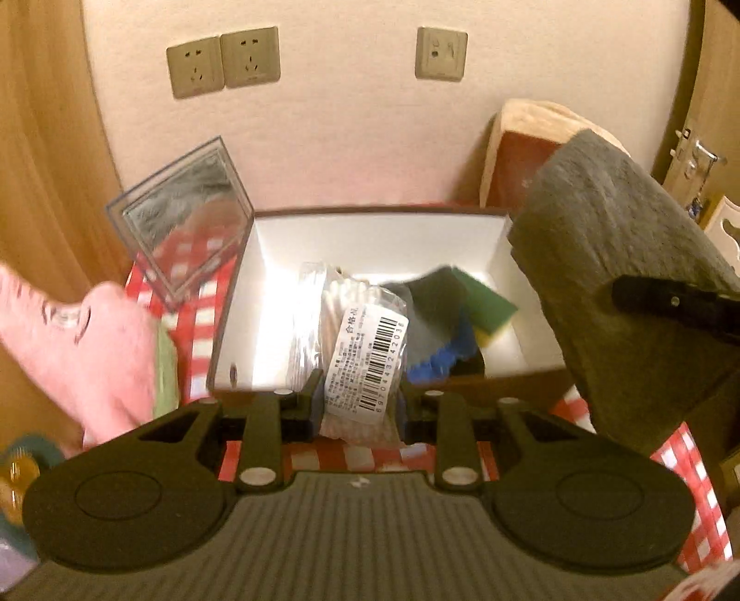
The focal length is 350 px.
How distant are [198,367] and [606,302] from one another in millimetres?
409

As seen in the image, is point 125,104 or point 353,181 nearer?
point 125,104

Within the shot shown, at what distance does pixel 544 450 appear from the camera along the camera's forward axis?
6.4 cm

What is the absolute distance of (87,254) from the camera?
375mm

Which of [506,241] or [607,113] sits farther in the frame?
[607,113]

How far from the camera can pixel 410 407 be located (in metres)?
0.107

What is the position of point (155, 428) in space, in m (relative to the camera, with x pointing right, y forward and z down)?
(-0.053, 0.073, 0.035)

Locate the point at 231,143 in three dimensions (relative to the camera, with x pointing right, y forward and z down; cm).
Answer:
(-20.6, 49.2, -24.2)

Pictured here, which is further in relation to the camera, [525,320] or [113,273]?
[113,273]

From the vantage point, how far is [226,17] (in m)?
0.345

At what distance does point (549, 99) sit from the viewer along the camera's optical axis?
513mm

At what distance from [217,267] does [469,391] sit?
40.4 centimetres

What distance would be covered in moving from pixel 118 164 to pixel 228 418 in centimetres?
58.6

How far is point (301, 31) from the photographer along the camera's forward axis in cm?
38.8

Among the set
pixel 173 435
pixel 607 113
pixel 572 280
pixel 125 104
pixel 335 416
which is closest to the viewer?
pixel 173 435

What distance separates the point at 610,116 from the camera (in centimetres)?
54.4

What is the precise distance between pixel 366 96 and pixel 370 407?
501 millimetres

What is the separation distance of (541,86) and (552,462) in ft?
2.218

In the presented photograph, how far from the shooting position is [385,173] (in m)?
0.588

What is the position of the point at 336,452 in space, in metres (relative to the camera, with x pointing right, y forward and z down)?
(-0.023, 0.322, 0.160)

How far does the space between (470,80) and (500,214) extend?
26.0 centimetres

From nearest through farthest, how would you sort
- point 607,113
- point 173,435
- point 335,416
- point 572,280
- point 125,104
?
point 173,435
point 335,416
point 572,280
point 125,104
point 607,113

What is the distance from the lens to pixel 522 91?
1.640 ft
